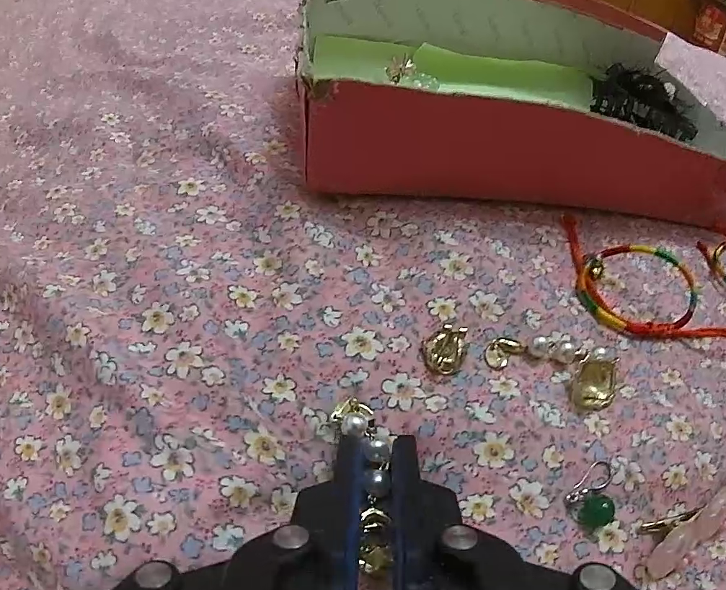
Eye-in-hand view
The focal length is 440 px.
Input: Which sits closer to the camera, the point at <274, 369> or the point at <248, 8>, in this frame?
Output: point at <274, 369>
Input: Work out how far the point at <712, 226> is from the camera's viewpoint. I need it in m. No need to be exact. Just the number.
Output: 0.19
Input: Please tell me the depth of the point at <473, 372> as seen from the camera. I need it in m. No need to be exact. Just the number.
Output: 0.13
